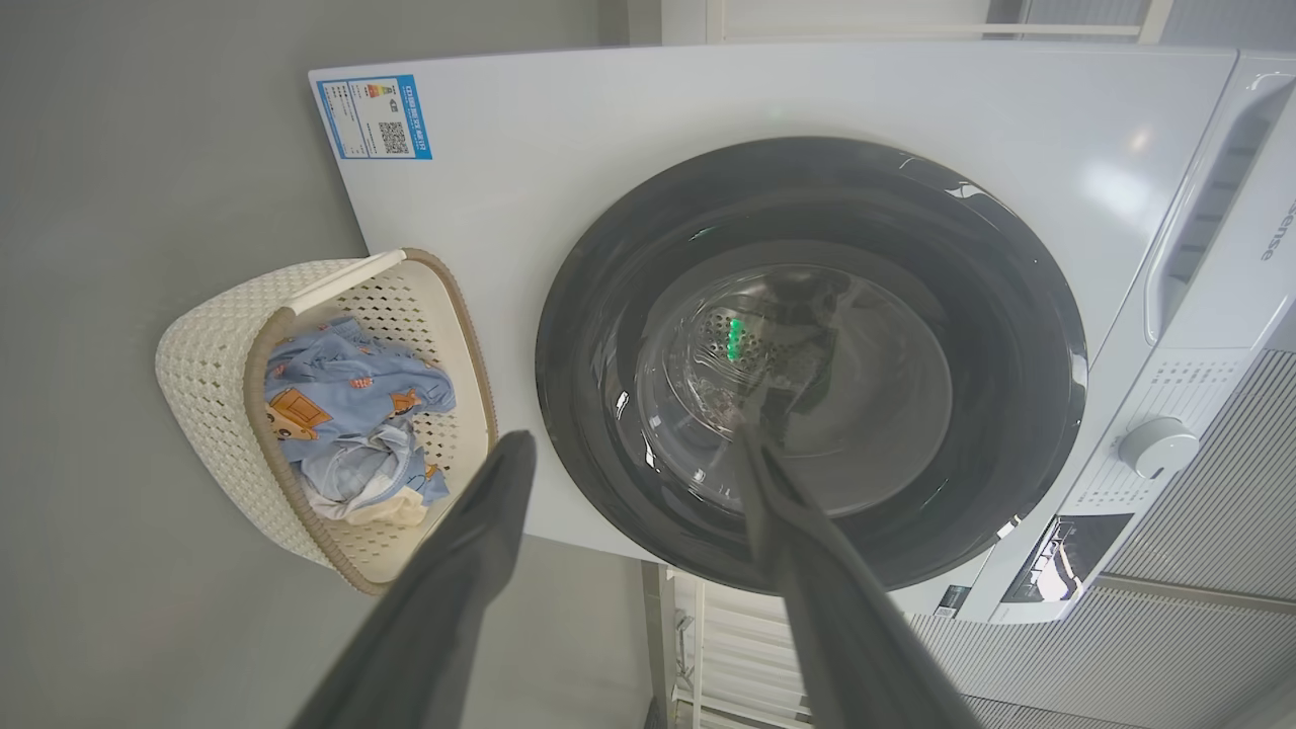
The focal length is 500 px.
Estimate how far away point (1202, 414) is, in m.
0.37
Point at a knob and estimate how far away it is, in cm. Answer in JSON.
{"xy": [1157, 444], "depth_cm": 38.3}
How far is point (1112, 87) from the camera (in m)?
0.27
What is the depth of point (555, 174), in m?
0.37
